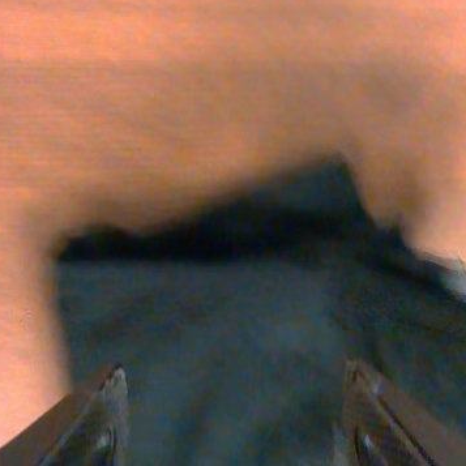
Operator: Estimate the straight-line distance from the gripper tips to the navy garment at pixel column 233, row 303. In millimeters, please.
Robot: 202 mm
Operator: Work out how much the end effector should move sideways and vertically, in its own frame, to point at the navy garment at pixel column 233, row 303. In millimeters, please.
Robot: left: 4 mm, down: 103 mm
